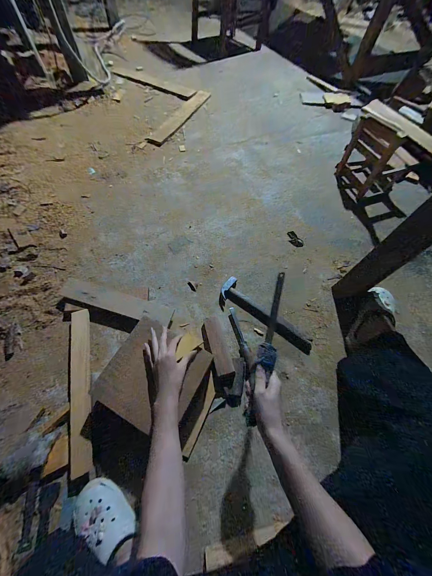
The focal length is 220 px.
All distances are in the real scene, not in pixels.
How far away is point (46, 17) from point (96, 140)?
69.6cm

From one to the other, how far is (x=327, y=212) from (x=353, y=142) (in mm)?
340

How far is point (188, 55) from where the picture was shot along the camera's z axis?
6.031 ft

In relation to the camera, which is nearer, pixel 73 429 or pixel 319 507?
pixel 319 507

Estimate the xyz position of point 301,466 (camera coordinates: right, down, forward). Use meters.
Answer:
(0.140, 0.294, 0.363)

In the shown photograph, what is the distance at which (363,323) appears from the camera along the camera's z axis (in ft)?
2.247

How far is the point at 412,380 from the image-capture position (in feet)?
1.656

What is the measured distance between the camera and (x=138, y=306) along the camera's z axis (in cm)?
71.9

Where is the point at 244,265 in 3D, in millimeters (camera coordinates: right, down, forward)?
(110, -88, 844)

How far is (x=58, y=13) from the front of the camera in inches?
44.51

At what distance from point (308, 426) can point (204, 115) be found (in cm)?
168.7

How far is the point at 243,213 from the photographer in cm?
96.9

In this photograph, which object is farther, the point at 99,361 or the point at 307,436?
the point at 99,361

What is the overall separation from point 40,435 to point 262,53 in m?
2.862

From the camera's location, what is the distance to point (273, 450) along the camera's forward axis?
1.251 feet

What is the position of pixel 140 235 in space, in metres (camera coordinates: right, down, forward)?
(-0.308, -0.214, 0.893)

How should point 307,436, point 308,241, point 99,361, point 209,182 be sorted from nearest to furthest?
1. point 307,436
2. point 99,361
3. point 308,241
4. point 209,182

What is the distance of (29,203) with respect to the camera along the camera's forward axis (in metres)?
0.922

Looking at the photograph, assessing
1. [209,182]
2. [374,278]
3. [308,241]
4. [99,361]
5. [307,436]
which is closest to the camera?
[307,436]

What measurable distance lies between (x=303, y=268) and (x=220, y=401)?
552mm

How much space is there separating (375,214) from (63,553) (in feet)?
4.928

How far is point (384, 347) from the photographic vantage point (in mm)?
604

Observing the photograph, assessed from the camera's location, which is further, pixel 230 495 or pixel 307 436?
pixel 307 436
